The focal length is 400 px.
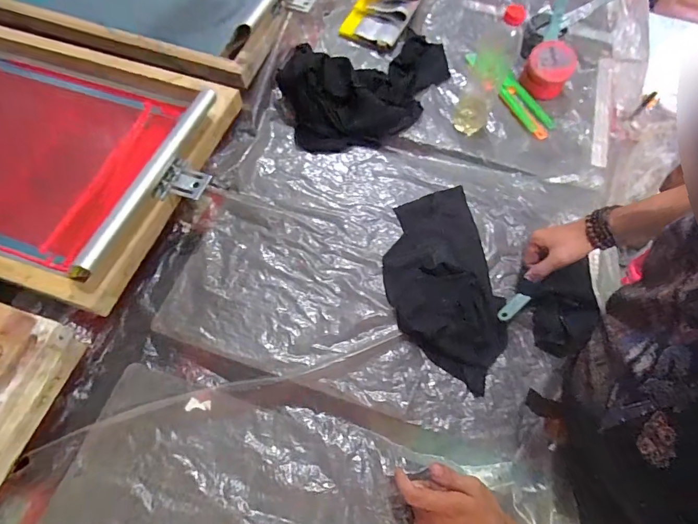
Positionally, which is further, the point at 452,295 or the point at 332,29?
the point at 332,29

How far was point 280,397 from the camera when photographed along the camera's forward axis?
558mm

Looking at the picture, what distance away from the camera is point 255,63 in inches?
31.41

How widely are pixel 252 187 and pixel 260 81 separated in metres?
0.25

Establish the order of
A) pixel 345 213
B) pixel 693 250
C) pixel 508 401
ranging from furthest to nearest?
pixel 345 213, pixel 508 401, pixel 693 250

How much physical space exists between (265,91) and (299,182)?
22.9 cm

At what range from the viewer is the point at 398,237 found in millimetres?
683

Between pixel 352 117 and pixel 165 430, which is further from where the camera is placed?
pixel 352 117

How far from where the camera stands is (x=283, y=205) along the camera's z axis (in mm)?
707

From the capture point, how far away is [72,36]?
856 millimetres

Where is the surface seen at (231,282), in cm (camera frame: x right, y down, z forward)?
(-18.8, 3.2, 63.7)

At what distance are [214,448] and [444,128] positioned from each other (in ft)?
2.27

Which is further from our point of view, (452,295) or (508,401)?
(452,295)

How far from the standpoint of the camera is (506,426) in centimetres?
56.3

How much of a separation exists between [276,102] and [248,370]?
546mm

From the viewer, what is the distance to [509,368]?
59.3cm

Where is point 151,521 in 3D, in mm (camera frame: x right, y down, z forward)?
(-246, 323, 495)

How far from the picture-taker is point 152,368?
58.8 cm

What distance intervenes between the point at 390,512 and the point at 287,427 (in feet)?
0.56

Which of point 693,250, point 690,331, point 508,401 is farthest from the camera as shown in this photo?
point 508,401

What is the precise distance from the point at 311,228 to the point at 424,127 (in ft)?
1.05

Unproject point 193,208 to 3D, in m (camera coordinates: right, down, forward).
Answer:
(-0.276, -0.095, 0.707)

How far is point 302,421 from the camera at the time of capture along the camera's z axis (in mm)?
554
